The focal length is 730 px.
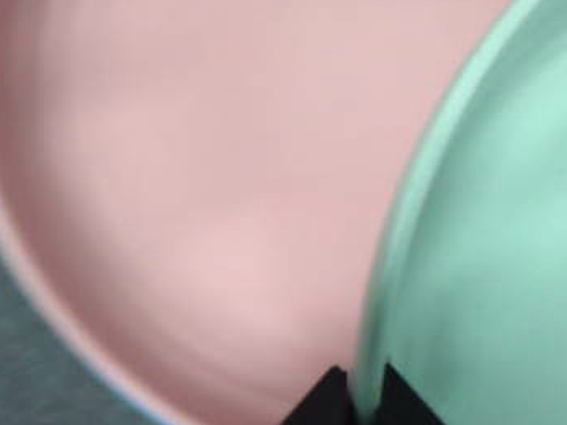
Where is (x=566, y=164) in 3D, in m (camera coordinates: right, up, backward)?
(0.055, 0.009, -0.139)

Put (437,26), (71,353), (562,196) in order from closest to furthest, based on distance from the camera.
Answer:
(562,196) → (71,353) → (437,26)

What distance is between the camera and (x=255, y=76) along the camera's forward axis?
0.226 m

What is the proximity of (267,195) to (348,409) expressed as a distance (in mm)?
119

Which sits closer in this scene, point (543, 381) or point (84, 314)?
point (543, 381)

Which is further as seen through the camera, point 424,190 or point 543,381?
point 543,381

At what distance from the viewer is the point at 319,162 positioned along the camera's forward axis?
22.5 cm

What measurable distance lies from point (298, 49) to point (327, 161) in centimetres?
3.7

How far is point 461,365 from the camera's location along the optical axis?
134 millimetres

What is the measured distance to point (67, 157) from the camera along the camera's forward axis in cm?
21.0

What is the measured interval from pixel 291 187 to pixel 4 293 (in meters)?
0.082

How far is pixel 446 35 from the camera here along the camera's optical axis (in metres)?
0.243

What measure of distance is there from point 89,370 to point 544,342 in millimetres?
118

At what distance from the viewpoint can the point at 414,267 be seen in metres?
0.128

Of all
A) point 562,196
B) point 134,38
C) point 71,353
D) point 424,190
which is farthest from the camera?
point 134,38

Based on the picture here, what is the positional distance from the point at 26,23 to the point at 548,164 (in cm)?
15.2

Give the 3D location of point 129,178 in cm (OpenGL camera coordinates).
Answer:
(-4.2, 0.9, -21.1)

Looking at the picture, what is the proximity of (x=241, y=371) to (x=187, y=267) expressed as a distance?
0.033m

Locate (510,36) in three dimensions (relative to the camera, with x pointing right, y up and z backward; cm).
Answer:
(3.6, 2.8, -11.6)

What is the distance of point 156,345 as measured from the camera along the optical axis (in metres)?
0.202

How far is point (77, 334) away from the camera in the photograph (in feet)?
0.649

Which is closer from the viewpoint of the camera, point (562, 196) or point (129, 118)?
point (562, 196)

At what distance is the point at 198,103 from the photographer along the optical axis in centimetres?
22.1
